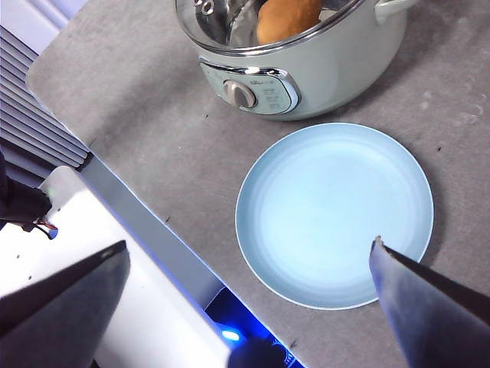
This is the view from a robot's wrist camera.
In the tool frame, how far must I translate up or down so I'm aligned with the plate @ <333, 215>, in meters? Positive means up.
-0.095

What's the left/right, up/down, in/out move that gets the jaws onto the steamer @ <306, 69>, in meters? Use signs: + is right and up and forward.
0.055, 0.053, 0.243

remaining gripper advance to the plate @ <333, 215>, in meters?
0.220

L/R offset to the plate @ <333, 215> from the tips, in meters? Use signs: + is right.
0.090

